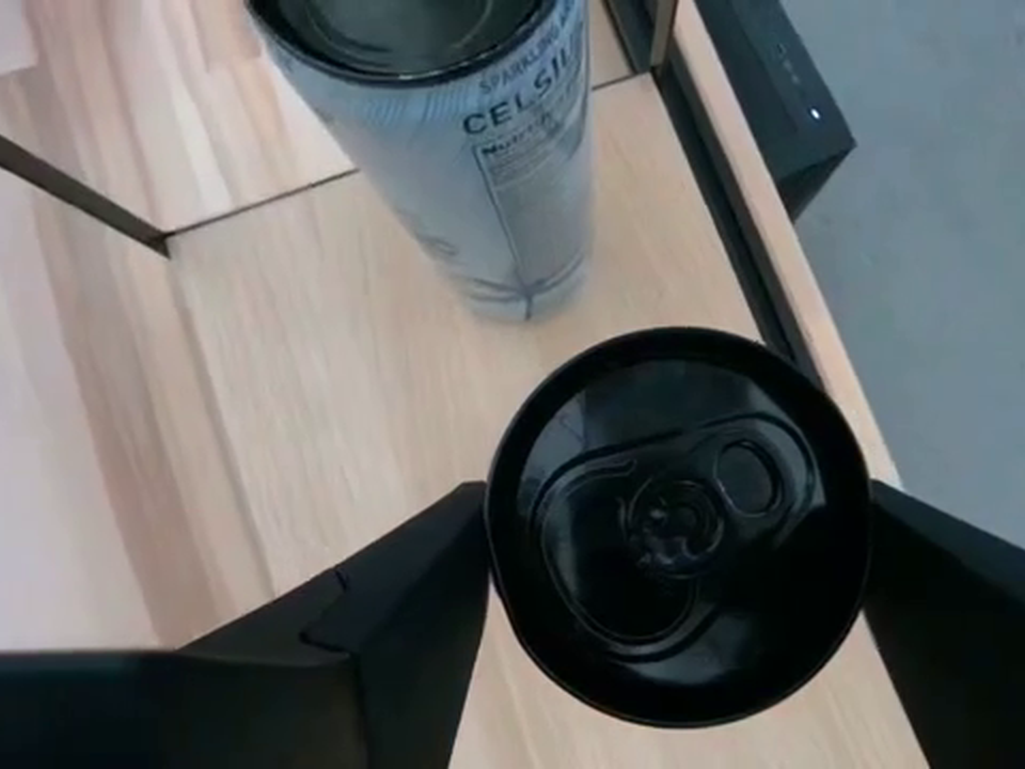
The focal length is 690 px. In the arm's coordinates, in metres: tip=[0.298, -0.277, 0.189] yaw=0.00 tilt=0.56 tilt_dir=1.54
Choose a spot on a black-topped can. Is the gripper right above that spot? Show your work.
Black-topped can: at (680, 520)
Where the gripper would land: (680, 506)
Offset right in the image ≈ -0.002 m
Offset up in the image ≈ -0.002 m
Image right, in the arm's axes = (cos(yaw), sin(yaw)) = (cos(0.00), sin(0.00)) = (1.000, 0.000)
Image up, in the arm's axes = (-sin(yaw), cos(yaw)) = (0.000, 1.000)
Move = offset right × image right + offset up × image up = -0.002 × (1.000, 0.000) + (-0.002) × (0.000, 1.000) = (-0.002, -0.002) m
Goal = tip + move = (0.298, -0.277) + (-0.002, -0.002) = (0.296, -0.279) m
Length of the move = √((-0.002)² + (-0.002)²) = 0.003 m
Lined up (within 0.02 m)? 0.003 < 0.02, so yes
